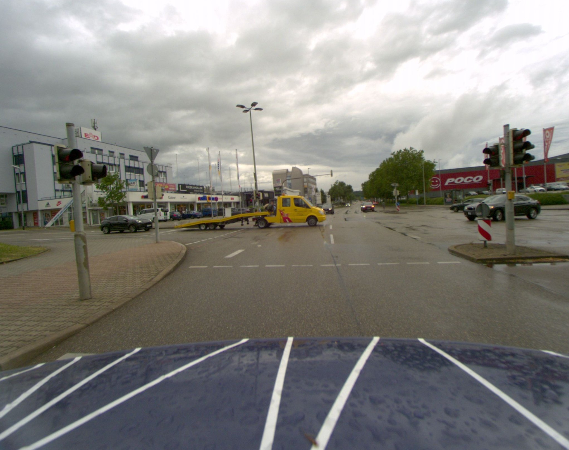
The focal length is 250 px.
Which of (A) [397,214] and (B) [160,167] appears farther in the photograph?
(B) [160,167]

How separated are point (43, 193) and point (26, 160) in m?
6.12

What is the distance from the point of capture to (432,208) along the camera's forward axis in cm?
5488

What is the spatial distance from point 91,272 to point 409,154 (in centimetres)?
6426

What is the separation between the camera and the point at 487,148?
115ft

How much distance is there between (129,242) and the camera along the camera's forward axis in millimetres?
14299

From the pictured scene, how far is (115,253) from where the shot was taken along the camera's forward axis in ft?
33.6

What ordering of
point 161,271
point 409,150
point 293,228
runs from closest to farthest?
point 161,271, point 293,228, point 409,150

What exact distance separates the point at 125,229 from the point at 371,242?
20.1 metres

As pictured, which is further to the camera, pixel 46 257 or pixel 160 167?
pixel 160 167

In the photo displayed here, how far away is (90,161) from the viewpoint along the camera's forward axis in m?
49.9

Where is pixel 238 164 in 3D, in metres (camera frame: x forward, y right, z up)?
(36.20, -6.48, 8.71)

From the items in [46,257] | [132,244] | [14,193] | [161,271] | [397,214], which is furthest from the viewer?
[14,193]

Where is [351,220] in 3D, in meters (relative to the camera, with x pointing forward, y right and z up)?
(21.50, 5.77, 0.39)

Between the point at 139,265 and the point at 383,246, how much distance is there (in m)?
8.09

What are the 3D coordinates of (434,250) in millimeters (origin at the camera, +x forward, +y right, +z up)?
(8001, 4788, -782)

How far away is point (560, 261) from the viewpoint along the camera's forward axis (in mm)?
5676

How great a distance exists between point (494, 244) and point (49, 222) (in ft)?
164

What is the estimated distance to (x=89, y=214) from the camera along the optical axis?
35.2 m

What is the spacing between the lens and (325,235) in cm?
1328

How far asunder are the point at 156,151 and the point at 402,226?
14.2 metres

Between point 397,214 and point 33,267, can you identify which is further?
point 397,214

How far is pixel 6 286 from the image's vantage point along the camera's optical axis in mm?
6253
